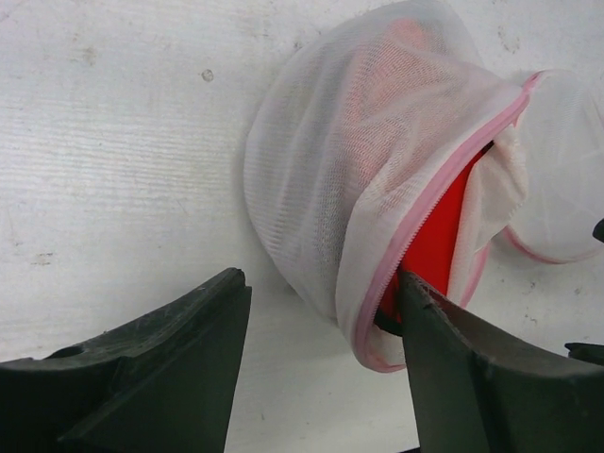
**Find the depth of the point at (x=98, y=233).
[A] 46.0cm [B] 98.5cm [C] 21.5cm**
[C]

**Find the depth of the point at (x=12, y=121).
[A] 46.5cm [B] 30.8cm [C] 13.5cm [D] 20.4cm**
[D]

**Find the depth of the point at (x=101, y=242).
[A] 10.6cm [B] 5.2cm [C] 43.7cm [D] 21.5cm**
[D]

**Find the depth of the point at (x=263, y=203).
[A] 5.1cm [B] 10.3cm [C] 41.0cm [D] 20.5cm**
[D]

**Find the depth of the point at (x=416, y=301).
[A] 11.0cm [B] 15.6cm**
[A]

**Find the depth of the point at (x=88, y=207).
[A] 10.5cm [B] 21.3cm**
[B]

